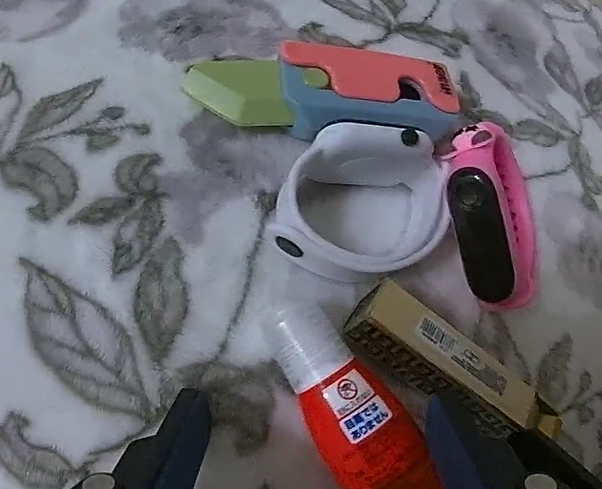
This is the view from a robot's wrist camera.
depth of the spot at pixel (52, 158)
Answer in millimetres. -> about 139 millimetres
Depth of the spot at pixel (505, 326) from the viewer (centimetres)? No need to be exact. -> about 16 centimetres
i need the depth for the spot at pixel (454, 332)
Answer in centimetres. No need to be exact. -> about 13 centimetres
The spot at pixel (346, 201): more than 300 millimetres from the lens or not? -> no
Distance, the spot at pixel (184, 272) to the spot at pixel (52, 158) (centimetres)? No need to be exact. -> about 7 centimetres
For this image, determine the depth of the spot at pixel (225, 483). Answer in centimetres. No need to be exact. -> about 11 centimetres
